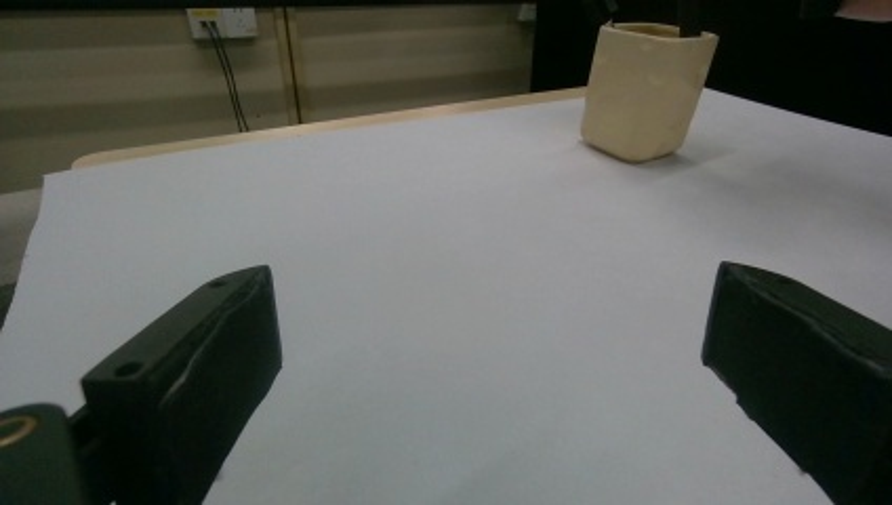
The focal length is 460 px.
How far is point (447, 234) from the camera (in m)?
0.31
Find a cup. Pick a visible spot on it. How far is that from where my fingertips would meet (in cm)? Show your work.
Where the fingertips would meet: at (485, 283), depth ≈ 11.4 cm
Cup: at (649, 62), depth ≈ 37.4 cm
Forward = object depth - fingertip depth = 37.4 - 11.4 = 26.0 cm
Right of the fingertips ≈ 15.7 cm
Down from the fingertips ≈ -16.5 cm
Distance = √(forward² + right² + down²) = √(26.0² + 15.7² + (-16.5)²) = 34.6 cm
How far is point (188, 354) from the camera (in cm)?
6.5
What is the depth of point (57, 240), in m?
0.29
